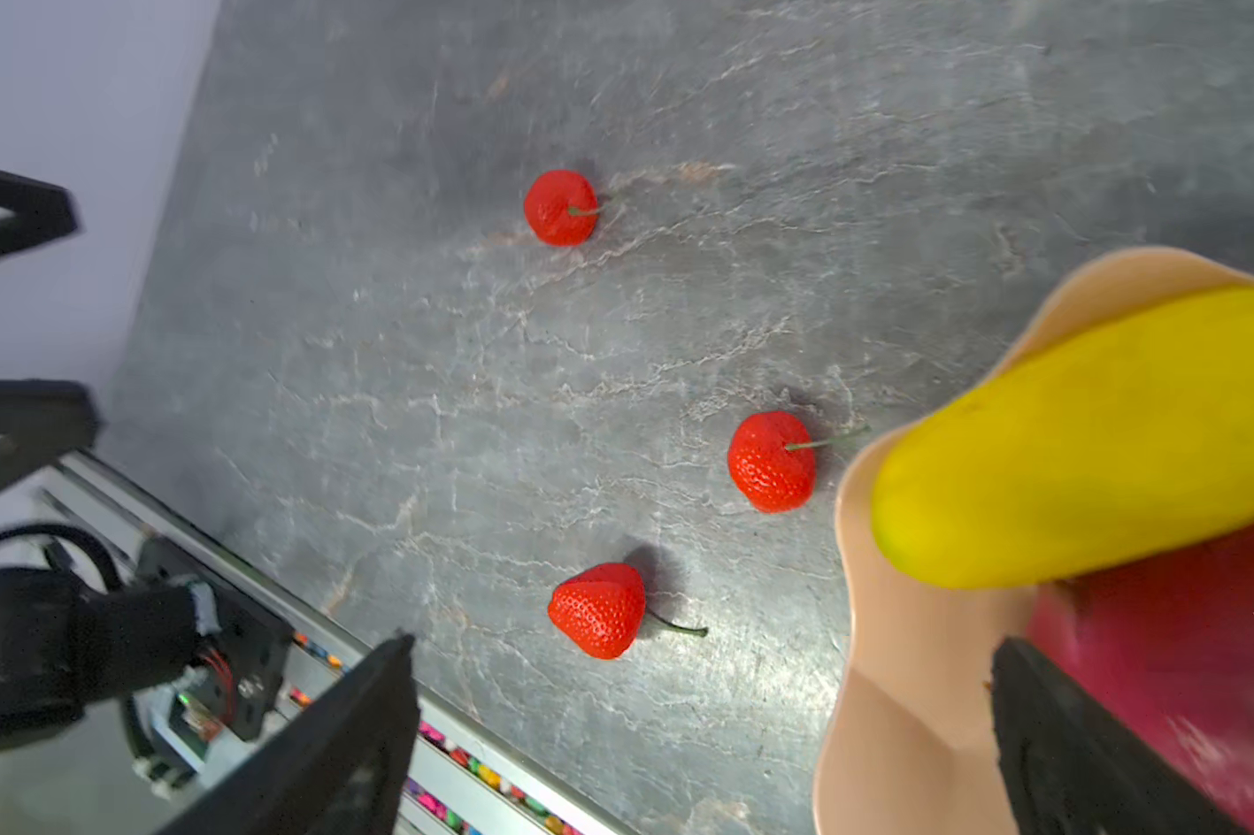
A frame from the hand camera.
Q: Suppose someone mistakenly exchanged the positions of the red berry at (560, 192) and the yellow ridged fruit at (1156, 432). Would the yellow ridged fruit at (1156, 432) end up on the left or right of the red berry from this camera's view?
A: Left.
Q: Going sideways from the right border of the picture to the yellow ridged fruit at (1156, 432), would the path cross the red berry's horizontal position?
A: No.
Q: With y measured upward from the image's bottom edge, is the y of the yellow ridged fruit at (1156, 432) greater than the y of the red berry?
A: No.
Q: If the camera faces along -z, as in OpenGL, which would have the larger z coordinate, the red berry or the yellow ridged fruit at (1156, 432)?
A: The yellow ridged fruit.
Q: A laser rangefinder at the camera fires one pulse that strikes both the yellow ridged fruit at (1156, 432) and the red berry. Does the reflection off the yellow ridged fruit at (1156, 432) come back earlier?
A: Yes.
